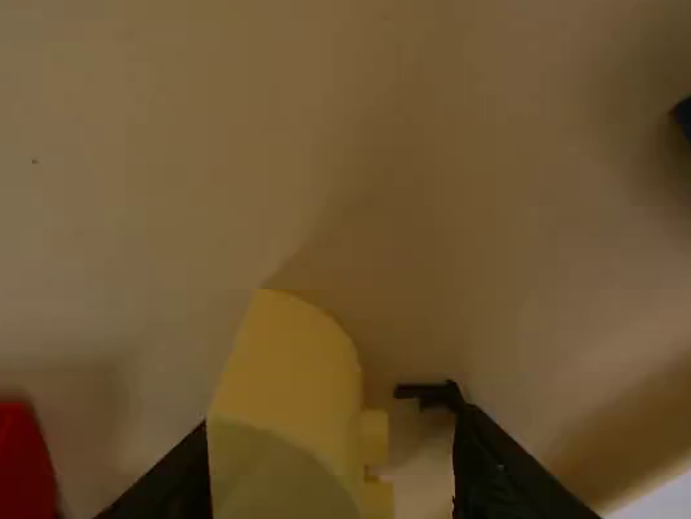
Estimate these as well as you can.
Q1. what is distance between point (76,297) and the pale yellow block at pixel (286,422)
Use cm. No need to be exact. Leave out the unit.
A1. 5

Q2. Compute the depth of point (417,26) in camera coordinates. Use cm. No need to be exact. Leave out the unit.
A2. 7

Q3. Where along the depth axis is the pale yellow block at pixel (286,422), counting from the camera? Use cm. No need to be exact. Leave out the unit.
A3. 6

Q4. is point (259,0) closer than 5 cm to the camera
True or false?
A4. False.

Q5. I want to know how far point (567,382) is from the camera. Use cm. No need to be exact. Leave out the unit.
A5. 9

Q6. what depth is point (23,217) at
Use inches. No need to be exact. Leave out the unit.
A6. 3

